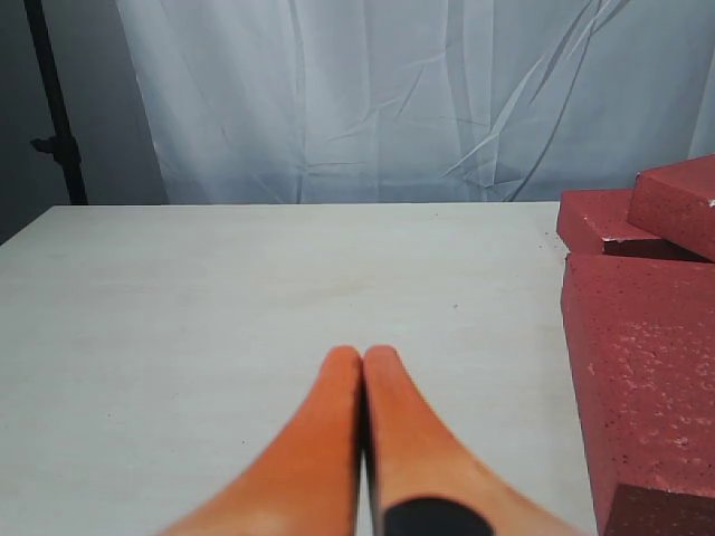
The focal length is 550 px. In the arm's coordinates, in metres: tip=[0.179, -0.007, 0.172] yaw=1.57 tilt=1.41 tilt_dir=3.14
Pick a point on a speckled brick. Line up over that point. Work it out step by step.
Speckled brick: at (674, 195)
Spot straight below the gripper: below the image
Offset right in the image ≈ 0.268 m
Offset up in the image ≈ 0.339 m
Image right, in the arm's axes = (cos(yaw), sin(yaw)) = (cos(1.57), sin(1.57)) = (0.001, 1.000)
Image up, in the arm's axes = (-sin(yaw), cos(yaw)) = (-1.000, 0.001)
Move = offset right · image right + offset up · image up = 0.268 · (0.001, 1.000) + 0.339 · (-1.000, 0.001) = (-0.339, 0.268) m
Target = tip + move = (0.179, -0.007) + (-0.339, 0.268) = (-0.160, 0.261) m
Distance to move = √((-0.339)² + 0.268²) = 0.432 m
Already lined up (within 0.02 m)? 0.432 ≥ 0.02, so no
